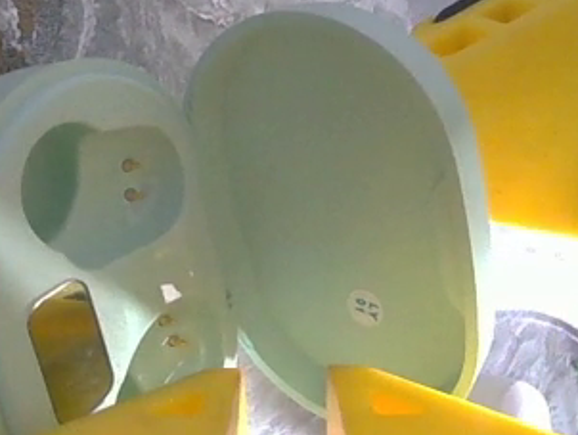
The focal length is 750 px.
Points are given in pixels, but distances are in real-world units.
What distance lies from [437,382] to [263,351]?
27 mm

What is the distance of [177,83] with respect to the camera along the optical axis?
122 millimetres

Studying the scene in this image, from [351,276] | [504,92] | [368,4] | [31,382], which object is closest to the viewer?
[31,382]

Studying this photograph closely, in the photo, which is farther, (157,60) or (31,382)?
(157,60)

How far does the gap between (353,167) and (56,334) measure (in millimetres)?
39

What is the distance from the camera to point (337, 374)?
0.289 ft

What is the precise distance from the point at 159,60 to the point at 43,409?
2.28 inches

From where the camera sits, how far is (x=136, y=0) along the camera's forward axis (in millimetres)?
112

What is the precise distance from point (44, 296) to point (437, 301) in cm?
4.7

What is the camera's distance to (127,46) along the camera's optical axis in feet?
0.37

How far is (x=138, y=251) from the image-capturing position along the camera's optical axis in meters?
0.09

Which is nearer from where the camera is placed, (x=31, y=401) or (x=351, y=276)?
(x=31, y=401)

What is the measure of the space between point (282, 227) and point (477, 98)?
46mm

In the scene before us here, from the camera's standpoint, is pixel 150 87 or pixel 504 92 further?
pixel 504 92

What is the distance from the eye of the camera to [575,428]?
1.219 ft

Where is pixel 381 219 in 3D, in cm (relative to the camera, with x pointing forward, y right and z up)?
(9.5, 1.2, 0.0)

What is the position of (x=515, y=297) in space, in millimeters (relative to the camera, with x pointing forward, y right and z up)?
(282, 83, -29)

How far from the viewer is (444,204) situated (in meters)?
0.09

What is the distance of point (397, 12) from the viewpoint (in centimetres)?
18.7

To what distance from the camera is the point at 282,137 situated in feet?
0.32

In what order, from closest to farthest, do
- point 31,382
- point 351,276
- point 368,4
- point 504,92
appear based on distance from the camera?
point 31,382, point 351,276, point 504,92, point 368,4

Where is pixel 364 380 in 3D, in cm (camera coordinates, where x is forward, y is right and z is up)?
(8.6, 0.8, -1.8)
